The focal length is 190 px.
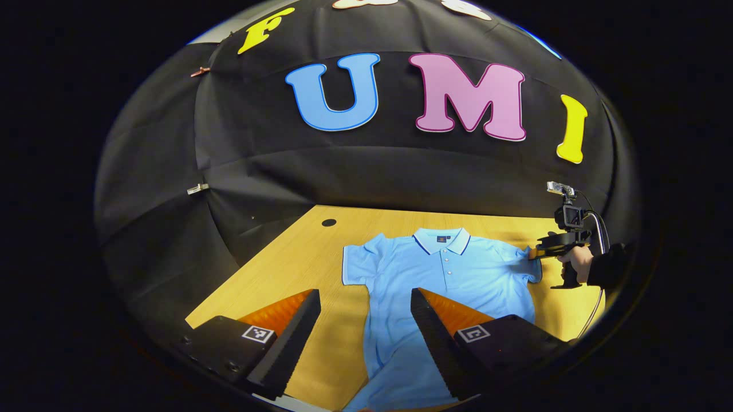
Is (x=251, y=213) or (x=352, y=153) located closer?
(x=352, y=153)

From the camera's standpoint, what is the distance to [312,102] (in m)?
0.457

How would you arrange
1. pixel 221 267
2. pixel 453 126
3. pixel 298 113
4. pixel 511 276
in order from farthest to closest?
pixel 221 267 → pixel 298 113 → pixel 453 126 → pixel 511 276

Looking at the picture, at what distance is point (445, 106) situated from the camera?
0.380 m

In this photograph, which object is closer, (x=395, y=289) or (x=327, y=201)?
(x=395, y=289)

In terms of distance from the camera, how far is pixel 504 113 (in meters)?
0.326

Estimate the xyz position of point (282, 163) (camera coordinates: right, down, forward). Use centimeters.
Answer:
(-30.6, -19.4, 60.4)

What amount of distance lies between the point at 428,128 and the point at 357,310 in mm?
516

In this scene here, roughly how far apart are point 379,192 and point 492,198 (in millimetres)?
386

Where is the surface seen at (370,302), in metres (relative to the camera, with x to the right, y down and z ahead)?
(0.008, 0.196, 0.302)

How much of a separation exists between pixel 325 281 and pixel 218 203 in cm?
60.2

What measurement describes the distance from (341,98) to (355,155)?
0.696 ft

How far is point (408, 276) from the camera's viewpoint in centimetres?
36.1

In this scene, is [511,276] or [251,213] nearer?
[511,276]

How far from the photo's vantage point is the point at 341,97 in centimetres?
43.5

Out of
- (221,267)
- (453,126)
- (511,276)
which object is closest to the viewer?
(511,276)

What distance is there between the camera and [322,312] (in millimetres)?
290

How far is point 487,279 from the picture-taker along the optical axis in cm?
29.9

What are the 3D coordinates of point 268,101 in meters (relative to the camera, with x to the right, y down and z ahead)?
(-0.346, -0.439, 0.475)

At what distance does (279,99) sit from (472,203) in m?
0.770

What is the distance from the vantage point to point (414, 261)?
0.412 metres

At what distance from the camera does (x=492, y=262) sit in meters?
0.342

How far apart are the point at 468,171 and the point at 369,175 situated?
0.316 metres
